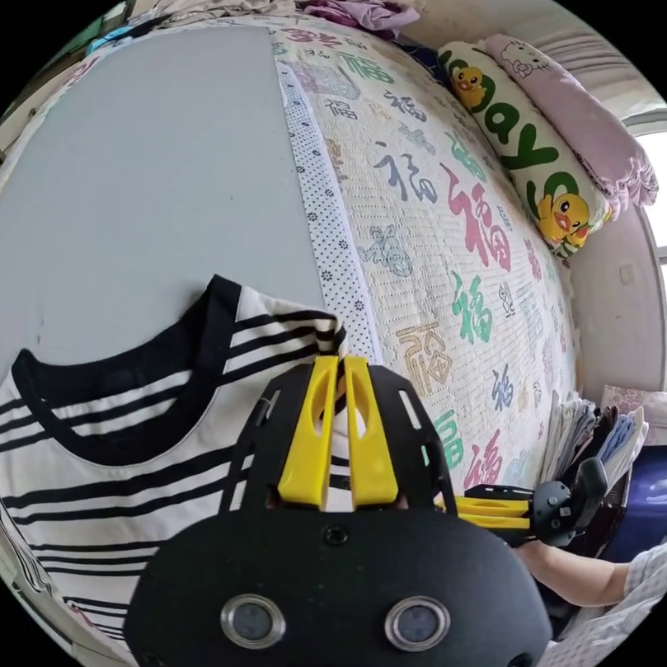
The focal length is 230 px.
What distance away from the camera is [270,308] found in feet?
0.505

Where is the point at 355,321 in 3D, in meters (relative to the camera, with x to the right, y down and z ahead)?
(0.019, -0.011, 0.198)

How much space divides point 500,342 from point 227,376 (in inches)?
14.38

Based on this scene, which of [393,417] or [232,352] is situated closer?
[393,417]

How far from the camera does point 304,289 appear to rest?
0.180 m

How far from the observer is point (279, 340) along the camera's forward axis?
156mm

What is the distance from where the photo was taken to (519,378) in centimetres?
32.2

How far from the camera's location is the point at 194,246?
14.5 centimetres

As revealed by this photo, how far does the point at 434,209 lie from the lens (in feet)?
0.906

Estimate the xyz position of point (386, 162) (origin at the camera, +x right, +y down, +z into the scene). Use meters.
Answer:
(0.067, -0.229, 0.257)

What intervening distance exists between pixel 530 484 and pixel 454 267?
1.783ft

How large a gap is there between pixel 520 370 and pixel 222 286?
0.456 meters

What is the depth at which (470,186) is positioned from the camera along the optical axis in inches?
13.67

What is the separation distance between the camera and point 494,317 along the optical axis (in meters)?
0.300

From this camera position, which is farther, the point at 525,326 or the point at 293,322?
the point at 525,326

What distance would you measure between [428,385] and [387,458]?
0.594 feet

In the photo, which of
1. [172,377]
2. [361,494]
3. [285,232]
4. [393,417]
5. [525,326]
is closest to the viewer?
[361,494]

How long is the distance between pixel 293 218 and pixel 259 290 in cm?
7.3

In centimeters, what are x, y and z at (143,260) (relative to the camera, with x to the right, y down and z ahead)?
(-13.5, -5.5, 12.9)

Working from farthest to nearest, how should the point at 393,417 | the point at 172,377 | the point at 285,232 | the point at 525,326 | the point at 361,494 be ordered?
the point at 525,326 → the point at 285,232 → the point at 172,377 → the point at 393,417 → the point at 361,494

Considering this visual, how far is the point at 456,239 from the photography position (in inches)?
11.22

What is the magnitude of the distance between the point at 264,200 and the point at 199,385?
0.152 m

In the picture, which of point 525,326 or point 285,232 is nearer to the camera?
point 285,232
